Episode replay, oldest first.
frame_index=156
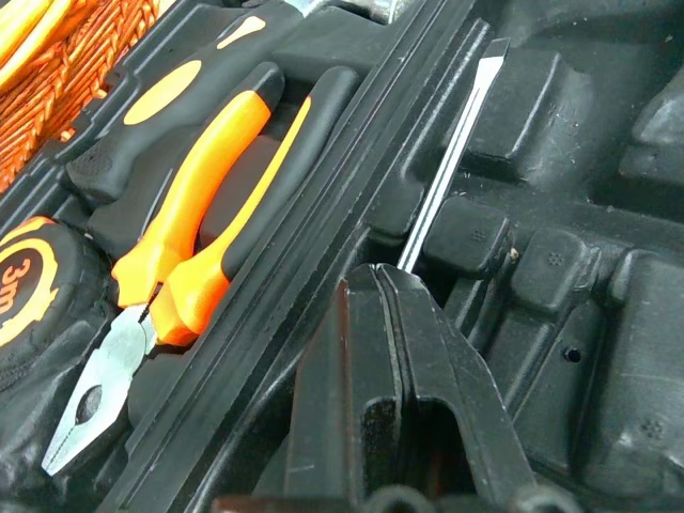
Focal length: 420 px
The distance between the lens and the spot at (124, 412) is 11.8 cm.
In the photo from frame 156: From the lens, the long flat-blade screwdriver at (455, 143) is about 11.4 cm away.
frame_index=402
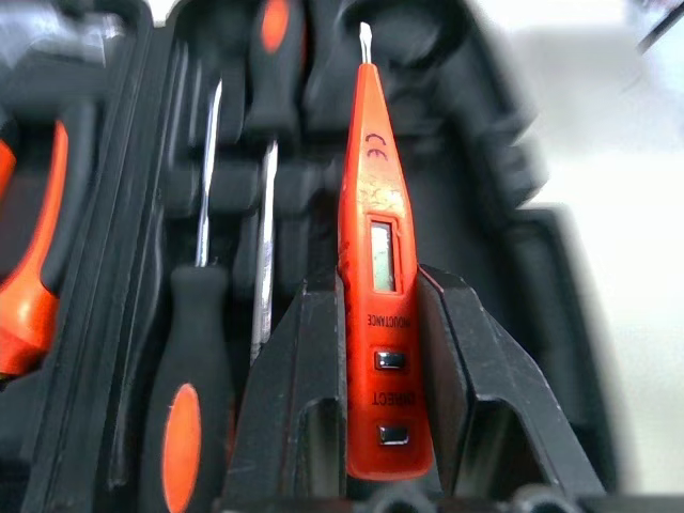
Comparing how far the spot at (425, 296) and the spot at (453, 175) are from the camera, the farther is the spot at (453, 175).
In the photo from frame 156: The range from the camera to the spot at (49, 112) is 18.5 cm.
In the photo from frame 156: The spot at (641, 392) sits 7.1 cm from the camera.
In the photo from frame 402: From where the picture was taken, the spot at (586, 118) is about 18.4 cm away.
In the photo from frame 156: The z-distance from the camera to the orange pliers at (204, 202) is 14.7 cm.
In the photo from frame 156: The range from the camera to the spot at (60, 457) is 11.9 cm.
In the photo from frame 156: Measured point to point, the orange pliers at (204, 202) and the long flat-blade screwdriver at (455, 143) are 8.7 cm apart.
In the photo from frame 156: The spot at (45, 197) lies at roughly 17.6 cm from the camera.
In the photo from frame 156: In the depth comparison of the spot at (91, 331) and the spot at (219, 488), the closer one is the spot at (219, 488).
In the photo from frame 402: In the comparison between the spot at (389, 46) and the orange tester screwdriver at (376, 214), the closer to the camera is the orange tester screwdriver at (376, 214).
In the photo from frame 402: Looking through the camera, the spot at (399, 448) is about 7.8 cm away.
